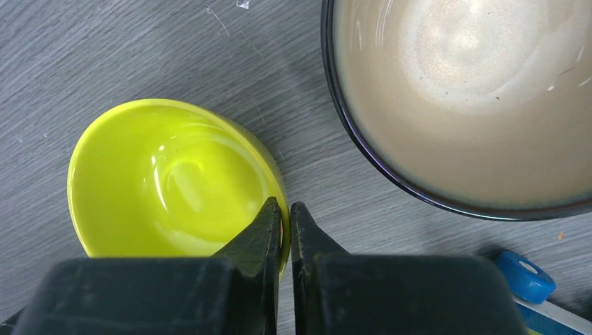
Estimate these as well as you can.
1. If you covered the half of the photo that does show the part of the dark-rimmed bowl located at column 467, row 91, which half would stay visible, left or right?
left
2. In which direction, right or left, would the lime green bowl located at column 167, row 181 travel across the frame if it were taken away from the middle?
left
3. Rotating the image by a full turn, which half holds the lime green bowl located at column 167, row 181, right or left?
left
